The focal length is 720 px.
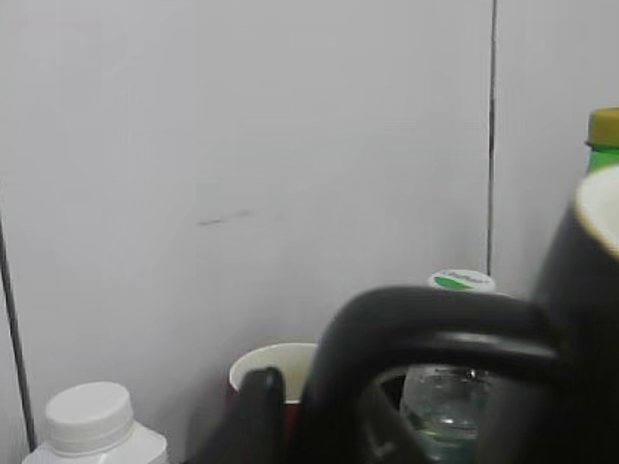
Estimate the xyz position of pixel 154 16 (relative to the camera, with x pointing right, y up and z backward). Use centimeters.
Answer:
(-9.4, 13.0, -43.6)

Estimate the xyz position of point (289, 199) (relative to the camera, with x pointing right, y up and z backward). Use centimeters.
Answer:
(-1.4, 2.3, -52.3)

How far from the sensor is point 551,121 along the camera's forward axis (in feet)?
2.183

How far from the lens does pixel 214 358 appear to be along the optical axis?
20.22 inches

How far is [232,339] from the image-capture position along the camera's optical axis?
519 mm

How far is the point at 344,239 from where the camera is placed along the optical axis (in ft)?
1.839

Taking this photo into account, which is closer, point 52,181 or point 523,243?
point 52,181

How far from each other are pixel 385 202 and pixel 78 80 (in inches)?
10.19

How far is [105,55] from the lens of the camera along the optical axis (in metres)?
0.424

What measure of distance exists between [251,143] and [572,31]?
339 millimetres

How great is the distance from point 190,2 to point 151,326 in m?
0.210

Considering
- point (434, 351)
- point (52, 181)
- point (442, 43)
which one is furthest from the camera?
point (442, 43)

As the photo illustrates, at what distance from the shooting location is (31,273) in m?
0.426

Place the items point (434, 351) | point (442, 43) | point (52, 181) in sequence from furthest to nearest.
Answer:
point (442, 43), point (52, 181), point (434, 351)

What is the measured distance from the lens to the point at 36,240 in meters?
0.424

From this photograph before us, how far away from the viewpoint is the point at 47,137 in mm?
415

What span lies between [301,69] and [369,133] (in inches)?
3.12

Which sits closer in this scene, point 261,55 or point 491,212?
point 261,55

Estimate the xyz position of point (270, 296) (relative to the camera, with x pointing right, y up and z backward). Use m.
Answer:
(-0.029, -0.048, -0.531)

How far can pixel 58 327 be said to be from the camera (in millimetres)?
443

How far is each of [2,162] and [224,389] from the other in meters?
0.224

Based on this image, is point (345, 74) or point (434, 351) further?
point (345, 74)

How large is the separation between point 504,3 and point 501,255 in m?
0.219
